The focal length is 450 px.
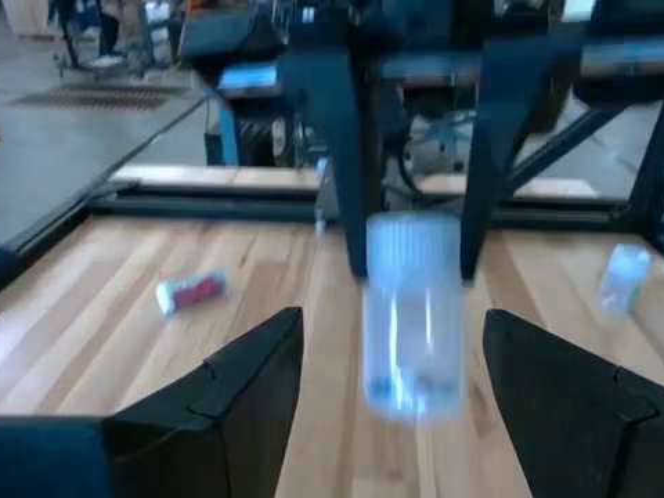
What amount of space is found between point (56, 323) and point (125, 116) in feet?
12.775

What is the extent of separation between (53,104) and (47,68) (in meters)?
1.226

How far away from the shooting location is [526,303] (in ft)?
1.439

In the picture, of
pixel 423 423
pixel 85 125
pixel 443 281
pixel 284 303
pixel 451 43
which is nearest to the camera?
pixel 443 281

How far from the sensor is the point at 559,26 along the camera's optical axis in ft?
0.515

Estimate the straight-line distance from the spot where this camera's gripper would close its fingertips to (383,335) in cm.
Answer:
3.3

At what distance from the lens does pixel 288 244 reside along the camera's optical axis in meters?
0.545

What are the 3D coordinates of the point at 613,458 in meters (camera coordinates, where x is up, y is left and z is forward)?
(-0.030, -0.040, 0.060)

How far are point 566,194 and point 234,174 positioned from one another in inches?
19.71

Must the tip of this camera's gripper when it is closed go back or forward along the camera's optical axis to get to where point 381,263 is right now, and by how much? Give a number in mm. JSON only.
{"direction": "forward", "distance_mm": 33}

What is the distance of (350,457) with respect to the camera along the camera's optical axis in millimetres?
303

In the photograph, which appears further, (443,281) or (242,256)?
(242,256)

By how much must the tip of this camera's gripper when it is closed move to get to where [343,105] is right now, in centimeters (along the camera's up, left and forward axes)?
(6.9, 1.3, 4.5)

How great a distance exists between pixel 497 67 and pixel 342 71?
0.055 metres

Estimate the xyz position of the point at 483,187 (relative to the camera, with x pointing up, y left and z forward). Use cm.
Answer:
(2.1, -5.2, 15.1)

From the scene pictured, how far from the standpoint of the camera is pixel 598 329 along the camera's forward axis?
15.82 inches

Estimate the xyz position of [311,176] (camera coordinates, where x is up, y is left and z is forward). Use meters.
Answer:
(0.112, 0.030, 0.699)

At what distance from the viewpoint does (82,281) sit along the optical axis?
0.483m

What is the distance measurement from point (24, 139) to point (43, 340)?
366.4 centimetres

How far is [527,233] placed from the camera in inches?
22.07

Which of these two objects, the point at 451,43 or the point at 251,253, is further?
the point at 251,253

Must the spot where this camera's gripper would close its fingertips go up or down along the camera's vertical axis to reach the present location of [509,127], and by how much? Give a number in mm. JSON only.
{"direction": "up", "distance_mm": 63}

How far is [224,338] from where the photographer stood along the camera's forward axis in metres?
0.405

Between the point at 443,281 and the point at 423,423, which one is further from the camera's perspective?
the point at 423,423

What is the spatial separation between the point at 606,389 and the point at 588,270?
0.488m

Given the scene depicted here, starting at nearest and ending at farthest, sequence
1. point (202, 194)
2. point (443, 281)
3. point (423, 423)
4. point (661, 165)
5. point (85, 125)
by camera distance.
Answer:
point (443, 281), point (423, 423), point (661, 165), point (202, 194), point (85, 125)

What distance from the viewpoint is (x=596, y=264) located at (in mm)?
495
